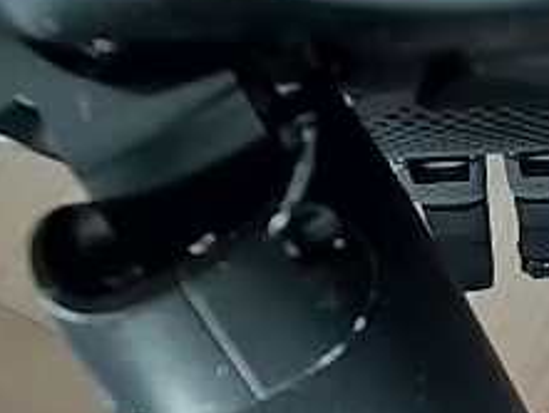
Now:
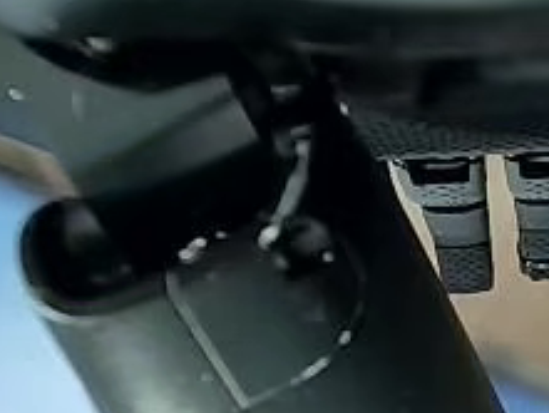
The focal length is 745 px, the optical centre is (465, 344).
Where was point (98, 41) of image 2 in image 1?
on the gripper
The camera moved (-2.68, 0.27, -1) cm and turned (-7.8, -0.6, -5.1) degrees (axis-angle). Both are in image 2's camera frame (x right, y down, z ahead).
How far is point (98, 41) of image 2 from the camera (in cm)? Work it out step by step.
In image 1: it moves with the camera, so can't triangulate
Depth ~ 5.9 cm
